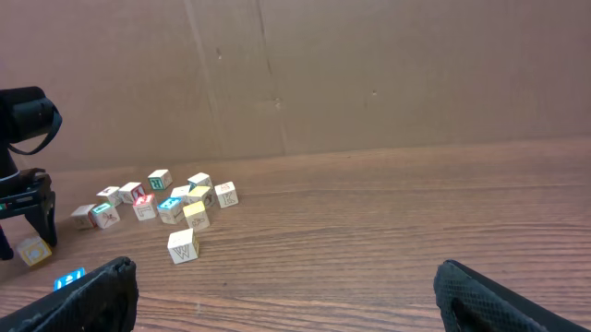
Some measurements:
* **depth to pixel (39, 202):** 398 millimetres
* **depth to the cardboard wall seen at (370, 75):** 558 millimetres
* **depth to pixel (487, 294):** 71 millimetres
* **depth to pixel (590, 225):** 337 millimetres
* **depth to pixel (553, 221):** 351 millimetres
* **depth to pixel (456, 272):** 84 millimetres
